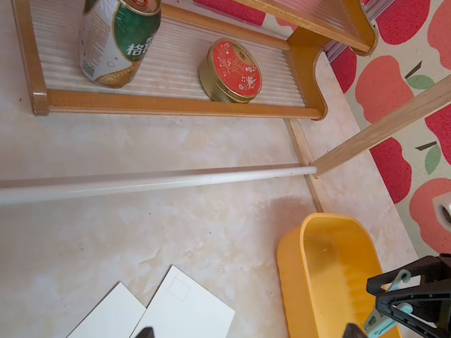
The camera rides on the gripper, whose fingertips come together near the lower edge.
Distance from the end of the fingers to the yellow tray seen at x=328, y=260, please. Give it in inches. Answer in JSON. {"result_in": 14.5}
